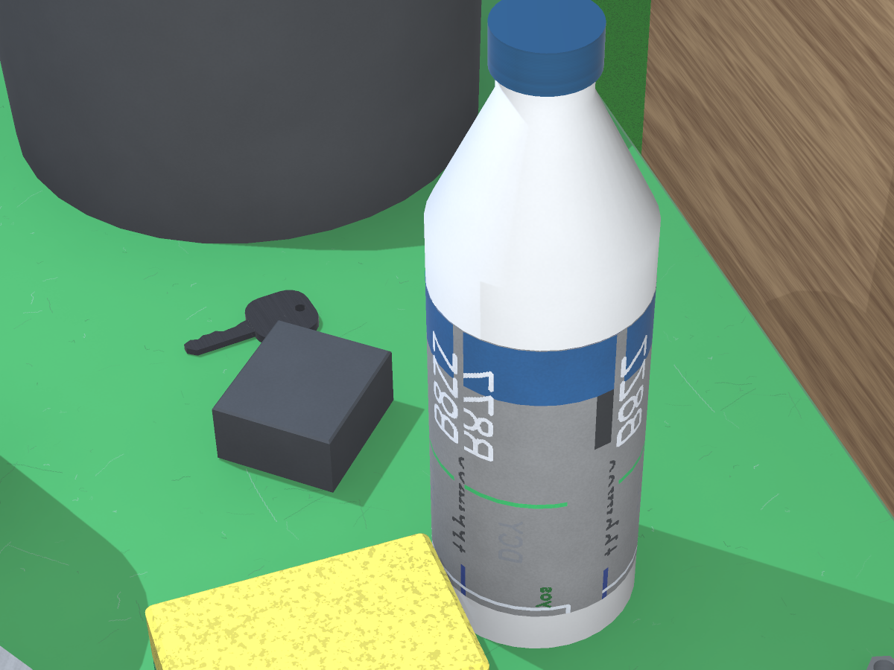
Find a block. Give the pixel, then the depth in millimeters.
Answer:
(304, 405), 671 millimeters

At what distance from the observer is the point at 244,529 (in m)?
0.662

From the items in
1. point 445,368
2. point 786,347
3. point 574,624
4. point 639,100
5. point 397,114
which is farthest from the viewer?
point 639,100

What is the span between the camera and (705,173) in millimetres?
1328

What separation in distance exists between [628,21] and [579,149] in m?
2.104

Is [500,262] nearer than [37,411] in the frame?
Yes

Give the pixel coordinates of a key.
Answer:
[261, 321]

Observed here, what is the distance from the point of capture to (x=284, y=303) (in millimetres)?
743

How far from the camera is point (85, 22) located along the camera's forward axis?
0.718 meters

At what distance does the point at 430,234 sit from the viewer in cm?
54.4

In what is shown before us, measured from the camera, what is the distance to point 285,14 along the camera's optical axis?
2.325ft

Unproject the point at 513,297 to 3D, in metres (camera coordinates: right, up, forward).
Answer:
(0.018, 0.010, 0.531)

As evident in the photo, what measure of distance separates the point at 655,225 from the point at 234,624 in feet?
0.565

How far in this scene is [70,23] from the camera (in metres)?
0.723

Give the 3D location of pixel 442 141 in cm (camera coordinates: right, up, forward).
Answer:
(-0.2, 7.6, 79.8)

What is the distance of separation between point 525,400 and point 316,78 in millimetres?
220

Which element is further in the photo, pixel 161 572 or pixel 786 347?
pixel 786 347

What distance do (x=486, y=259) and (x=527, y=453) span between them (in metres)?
0.067

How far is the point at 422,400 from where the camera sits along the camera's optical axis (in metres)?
0.708
